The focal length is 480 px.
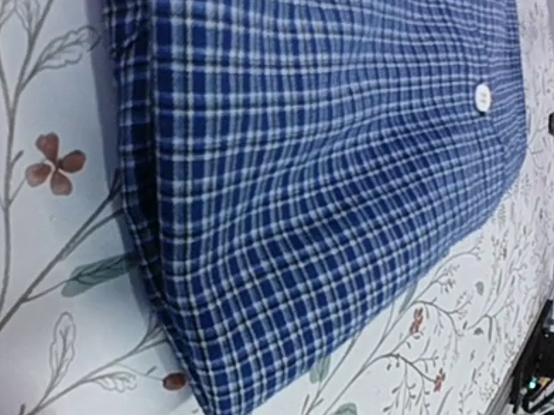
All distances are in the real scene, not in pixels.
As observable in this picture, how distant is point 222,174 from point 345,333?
0.064m

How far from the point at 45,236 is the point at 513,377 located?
1.813ft

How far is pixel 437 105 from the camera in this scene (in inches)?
7.36

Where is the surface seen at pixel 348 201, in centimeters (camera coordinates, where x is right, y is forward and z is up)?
(2.2, 14.7, 0.2)

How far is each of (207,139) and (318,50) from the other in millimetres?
44

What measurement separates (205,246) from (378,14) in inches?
3.72

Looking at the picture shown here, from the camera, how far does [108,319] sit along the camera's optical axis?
111 millimetres

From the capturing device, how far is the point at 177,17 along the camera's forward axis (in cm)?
9.0

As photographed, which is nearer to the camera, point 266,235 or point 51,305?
point 51,305

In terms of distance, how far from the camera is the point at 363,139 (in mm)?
155

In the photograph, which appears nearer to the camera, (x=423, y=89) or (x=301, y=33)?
(x=301, y=33)

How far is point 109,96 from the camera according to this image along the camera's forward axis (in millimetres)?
108

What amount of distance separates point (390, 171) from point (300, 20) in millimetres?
66

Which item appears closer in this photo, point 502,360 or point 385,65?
point 385,65

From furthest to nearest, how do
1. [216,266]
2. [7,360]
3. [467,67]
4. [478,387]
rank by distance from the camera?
[478,387] > [467,67] > [216,266] > [7,360]

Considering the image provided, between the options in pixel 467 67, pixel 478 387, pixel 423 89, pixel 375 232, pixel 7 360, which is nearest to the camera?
pixel 7 360

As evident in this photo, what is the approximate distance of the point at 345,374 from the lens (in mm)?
197

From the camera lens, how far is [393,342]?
22.9 centimetres

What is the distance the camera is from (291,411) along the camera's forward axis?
171 mm

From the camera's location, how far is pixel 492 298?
14.56 inches

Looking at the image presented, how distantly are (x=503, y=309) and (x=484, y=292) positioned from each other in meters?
0.087

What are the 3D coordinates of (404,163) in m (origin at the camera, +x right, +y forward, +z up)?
(0.045, 0.167, 0.016)

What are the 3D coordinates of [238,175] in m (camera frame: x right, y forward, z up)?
(-0.009, 0.112, 0.007)
